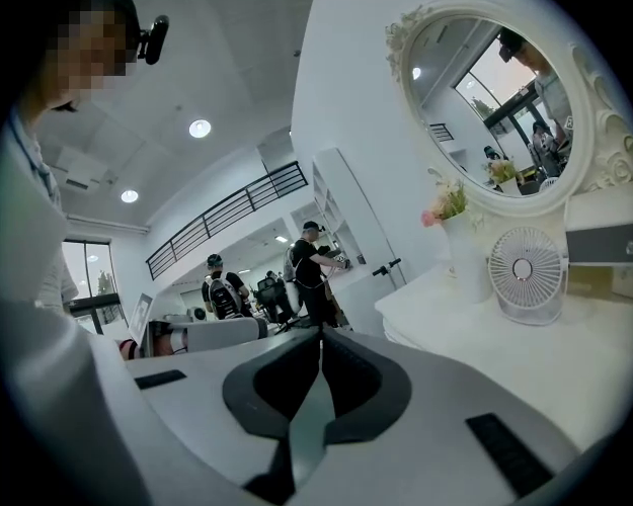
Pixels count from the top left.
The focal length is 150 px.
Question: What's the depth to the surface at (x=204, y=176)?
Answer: Depth: 3.89 metres.

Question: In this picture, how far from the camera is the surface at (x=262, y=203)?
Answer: Estimated at 3.74 metres.

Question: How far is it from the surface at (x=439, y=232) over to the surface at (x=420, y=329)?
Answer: Estimated: 0.49 metres.

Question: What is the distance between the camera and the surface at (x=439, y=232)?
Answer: 0.59 metres from the camera.

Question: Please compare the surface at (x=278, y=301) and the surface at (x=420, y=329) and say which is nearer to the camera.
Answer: The surface at (x=420, y=329) is nearer the lens.

